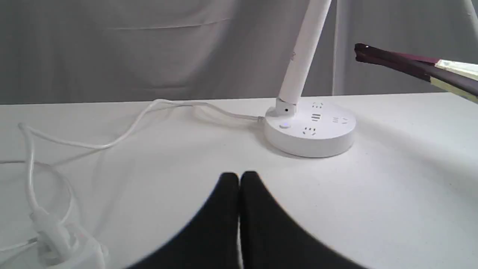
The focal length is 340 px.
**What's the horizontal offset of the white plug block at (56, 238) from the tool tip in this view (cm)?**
left: 16.5

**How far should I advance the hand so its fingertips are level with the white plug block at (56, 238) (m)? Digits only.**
0.152

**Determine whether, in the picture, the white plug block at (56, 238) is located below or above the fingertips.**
below

